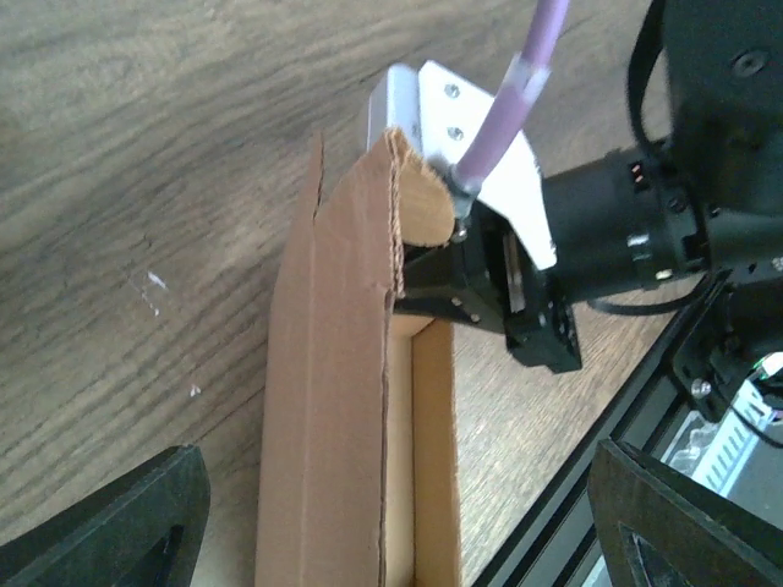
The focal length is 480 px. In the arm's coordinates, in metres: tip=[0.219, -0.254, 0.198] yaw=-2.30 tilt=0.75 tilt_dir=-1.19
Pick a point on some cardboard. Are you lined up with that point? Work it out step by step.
Cardboard: at (346, 443)
Spot straight below the gripper: (363, 460)
Error right in the image ≈ -0.003 m
Error up in the image ≈ 0.004 m
Image right, in the arm's axes = (cos(yaw), sin(yaw)) = (cos(-2.30), sin(-2.30)) = (-0.666, -0.746)
Image up, in the arm's axes = (-sin(yaw), cos(yaw)) = (0.746, -0.666)
Move = error right * image right + error up * image up = -0.003 * (-0.666, -0.746) + 0.004 * (0.746, -0.666) = (0.005, 0.000) m
Target = tip + move = (0.219, -0.254) + (0.005, 0.000) = (0.224, -0.254) m
Distance to move = sqrt(0.005^2 + 0.000^2) = 0.005 m
Lined up (within 0.02 m)? 0.005 < 0.02, so yes
